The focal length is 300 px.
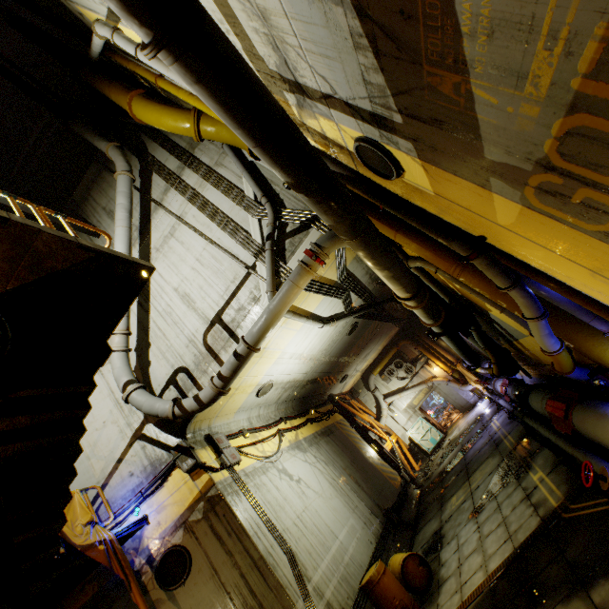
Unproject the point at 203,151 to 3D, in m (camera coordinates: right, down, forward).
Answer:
(-3.61, -5.44, 10.84)

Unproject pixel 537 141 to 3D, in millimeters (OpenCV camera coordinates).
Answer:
(1789, -1255, 2342)

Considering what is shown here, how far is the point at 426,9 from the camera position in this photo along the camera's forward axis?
2.01 metres

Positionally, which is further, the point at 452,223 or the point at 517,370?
the point at 517,370

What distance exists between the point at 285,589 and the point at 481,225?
8.73m

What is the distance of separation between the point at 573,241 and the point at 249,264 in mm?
7422

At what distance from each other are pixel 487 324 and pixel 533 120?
27.8ft

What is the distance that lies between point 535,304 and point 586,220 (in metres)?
2.05

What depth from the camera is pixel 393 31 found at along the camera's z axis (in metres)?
2.34

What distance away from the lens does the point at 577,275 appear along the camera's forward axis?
3625mm

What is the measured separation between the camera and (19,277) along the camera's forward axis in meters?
4.67

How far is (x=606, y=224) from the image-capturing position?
261cm

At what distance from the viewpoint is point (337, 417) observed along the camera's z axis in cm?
1822

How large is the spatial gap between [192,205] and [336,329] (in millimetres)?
7548

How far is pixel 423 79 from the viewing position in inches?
101

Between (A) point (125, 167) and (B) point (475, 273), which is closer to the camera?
(B) point (475, 273)

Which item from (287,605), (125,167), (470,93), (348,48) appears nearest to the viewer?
(470,93)

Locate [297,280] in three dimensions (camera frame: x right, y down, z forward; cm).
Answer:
(-18, -61, 766)

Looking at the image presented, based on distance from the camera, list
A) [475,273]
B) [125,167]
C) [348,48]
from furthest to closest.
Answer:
[125,167] > [475,273] > [348,48]

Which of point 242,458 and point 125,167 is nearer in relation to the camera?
point 242,458

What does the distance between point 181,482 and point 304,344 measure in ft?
19.2

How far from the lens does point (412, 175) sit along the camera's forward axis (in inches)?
165

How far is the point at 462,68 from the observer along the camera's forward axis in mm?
2215
